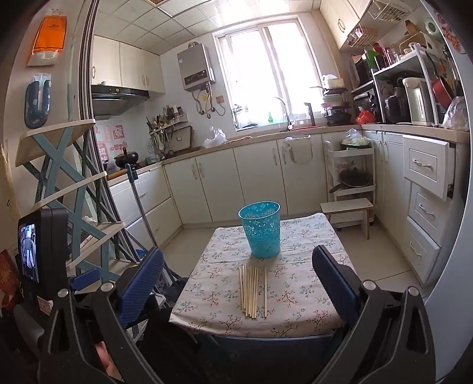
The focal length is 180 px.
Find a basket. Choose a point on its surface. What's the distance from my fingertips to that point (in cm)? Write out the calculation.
Where the fingertips would meet: at (239, 248), depth: about 12.9 cm
Basket: at (268, 236), depth: about 54.9 cm
Forward = object depth - fingertip depth = 54.9 - 12.9 = 42.0 cm
Right of the fingertips: about 9.3 cm
Down from the fingertips: about 8.4 cm
Straight-line distance = sqrt(forward^2 + right^2 + down^2) = sqrt(42.0^2 + 9.3^2 + 8.4^2) = 43.8 cm
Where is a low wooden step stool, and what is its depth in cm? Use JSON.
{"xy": [355, 204], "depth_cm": 107.9}
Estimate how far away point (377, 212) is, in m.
1.112
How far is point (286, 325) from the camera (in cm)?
32.0
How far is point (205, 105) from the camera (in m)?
1.923
